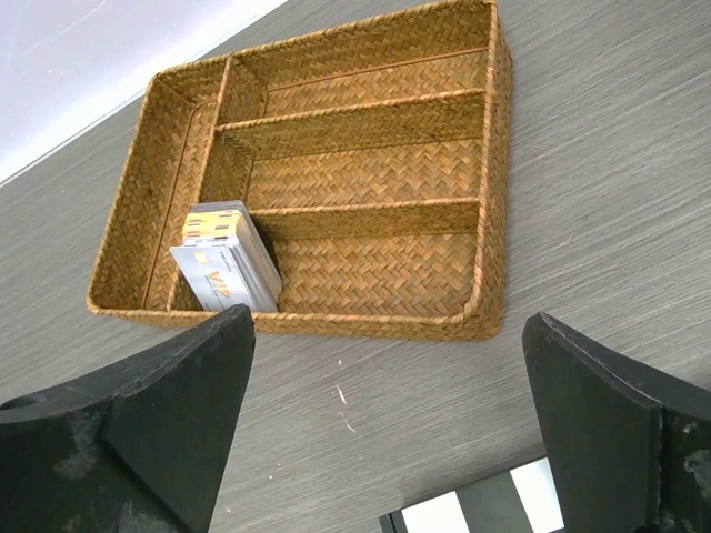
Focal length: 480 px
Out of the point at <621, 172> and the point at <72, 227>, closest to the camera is the point at <621, 172>.
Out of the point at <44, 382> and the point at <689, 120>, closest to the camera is the point at <689, 120>.
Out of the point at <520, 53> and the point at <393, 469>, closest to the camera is the point at <393, 469>.
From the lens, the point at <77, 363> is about 515 millimetres away.
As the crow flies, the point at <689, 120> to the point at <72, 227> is 631 millimetres.
